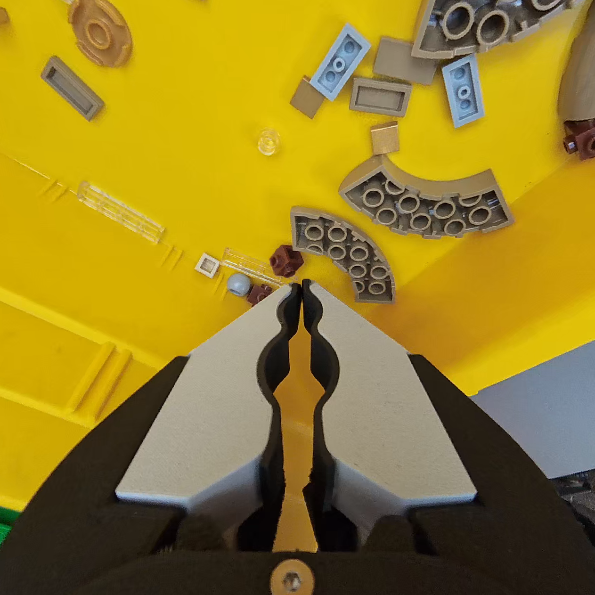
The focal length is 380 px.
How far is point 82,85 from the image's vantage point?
119 millimetres

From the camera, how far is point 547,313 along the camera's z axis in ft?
0.320

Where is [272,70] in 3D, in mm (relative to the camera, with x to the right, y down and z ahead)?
(-7, -62, 110)

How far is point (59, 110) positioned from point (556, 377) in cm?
23.5

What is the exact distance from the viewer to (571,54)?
0.096 m

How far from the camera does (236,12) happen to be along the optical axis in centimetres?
10.2

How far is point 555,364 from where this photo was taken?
178 mm

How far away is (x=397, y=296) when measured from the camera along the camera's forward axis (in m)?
0.156

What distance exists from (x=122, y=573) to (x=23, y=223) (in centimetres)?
12.3

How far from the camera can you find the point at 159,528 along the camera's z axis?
5.8cm

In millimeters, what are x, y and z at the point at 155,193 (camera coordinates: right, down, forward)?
(-52, -37, 143)

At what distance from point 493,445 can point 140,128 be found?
5.26 inches

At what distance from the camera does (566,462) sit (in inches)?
9.42

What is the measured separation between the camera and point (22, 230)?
5.13 inches

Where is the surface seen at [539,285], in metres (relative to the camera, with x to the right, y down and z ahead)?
(0.067, -0.003, 0.103)
